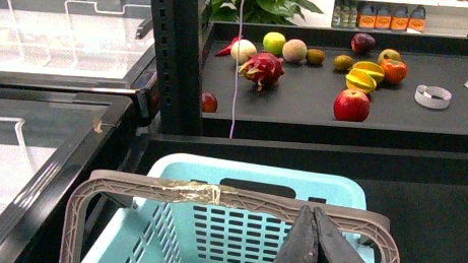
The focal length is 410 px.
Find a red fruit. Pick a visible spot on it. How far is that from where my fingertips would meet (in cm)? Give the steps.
Where the fingertips would meet: pixel (304, 227), depth: about 10.2 cm
Red fruit: pixel (351, 107), depth: about 106.0 cm
Forward = object depth - fingertip depth = 106.0 - 10.2 = 95.8 cm
Right of the fingertips: about 20.7 cm
Down from the fingertips: about -11.3 cm
Total distance = sqrt(forward^2 + right^2 + down^2) = sqrt(95.8^2 + 20.7^2 + (-11.3)^2) = 98.7 cm
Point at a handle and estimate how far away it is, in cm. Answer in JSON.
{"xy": [121, 187], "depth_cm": 34.5}
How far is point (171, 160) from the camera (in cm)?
57.1
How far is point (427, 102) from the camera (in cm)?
120.9
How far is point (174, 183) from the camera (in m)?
0.340
